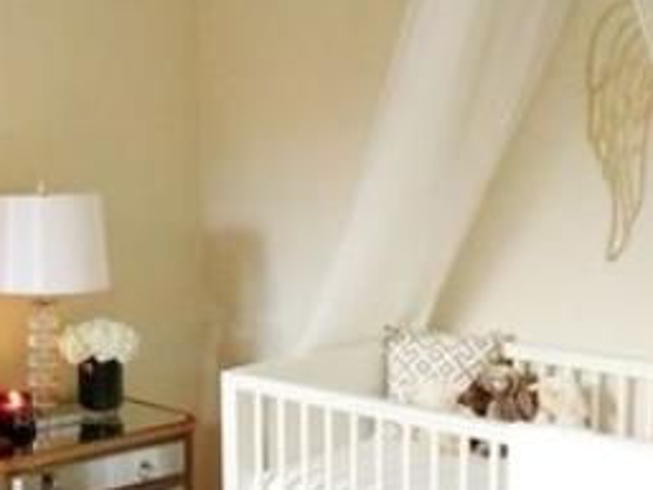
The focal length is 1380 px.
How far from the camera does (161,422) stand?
3.73 meters

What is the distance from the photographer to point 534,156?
3.68 m

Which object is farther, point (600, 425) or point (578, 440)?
point (600, 425)

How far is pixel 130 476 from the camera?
367 cm

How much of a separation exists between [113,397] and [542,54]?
1470 mm

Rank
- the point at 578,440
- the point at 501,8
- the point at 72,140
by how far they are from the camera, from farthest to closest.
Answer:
the point at 72,140, the point at 501,8, the point at 578,440

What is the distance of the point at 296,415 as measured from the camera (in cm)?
373

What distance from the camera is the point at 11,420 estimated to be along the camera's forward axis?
139 inches

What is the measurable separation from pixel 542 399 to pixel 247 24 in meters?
1.55

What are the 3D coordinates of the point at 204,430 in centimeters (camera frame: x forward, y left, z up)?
(448, 40, -61)

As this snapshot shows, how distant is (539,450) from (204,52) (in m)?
2.12

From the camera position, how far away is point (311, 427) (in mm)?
3699

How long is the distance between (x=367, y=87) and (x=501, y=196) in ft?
1.84

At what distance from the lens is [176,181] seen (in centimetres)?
437

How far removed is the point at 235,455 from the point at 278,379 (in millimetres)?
223

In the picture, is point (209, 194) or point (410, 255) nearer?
point (410, 255)

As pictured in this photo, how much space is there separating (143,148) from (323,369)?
1057mm

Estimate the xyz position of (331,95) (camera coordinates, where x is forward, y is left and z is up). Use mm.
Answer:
(4126, -11, 441)

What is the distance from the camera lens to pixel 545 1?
3372 mm

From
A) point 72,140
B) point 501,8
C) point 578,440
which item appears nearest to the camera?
point 578,440

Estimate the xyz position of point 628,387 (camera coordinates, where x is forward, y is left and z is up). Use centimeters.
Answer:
(349, -74, -35)

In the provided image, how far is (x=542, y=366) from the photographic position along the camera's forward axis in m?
3.62

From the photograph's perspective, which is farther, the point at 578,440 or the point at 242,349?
the point at 242,349
